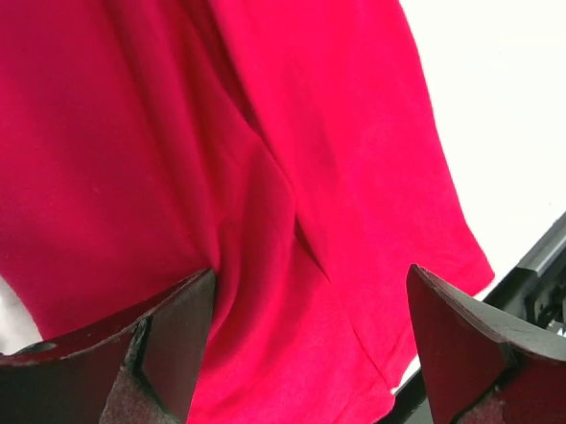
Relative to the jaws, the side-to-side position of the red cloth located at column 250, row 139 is 0.9 inches to the left.
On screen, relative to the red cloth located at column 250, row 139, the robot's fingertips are lower.
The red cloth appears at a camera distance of 5.7 inches.
